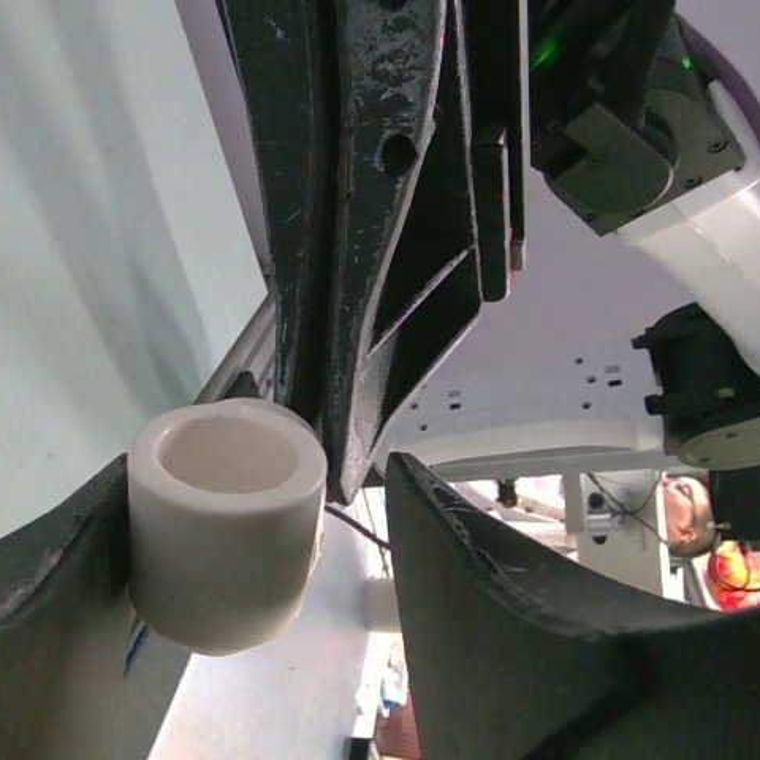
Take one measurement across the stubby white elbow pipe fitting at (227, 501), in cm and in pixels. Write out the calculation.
True size ≈ 4.4 cm
Edge pixels: (227, 401), (227, 653)
Size in pixels = 653 - 401 = 252 px
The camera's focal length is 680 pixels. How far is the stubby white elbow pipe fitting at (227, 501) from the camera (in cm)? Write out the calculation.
Depth = focal length * true size / size in pixels = 680 * 4.4 / 252 = 11.9 cm
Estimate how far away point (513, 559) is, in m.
0.087
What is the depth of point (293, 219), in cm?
16.0
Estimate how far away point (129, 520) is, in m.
0.106
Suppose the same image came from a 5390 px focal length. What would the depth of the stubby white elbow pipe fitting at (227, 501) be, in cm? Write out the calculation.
Depth = focal length * true size / size in pixels = 5390 * 4.4 / 252 = 94.1 cm
